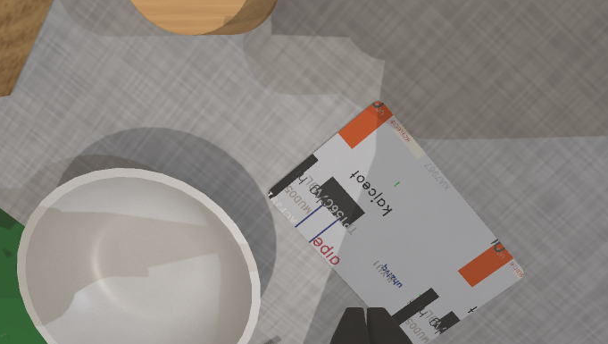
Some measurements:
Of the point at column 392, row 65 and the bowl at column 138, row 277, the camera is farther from the bowl at column 138, row 277.
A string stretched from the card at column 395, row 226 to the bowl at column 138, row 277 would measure 10cm.
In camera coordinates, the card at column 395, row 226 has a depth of 18cm.
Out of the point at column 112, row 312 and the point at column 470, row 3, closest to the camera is the point at column 470, row 3.
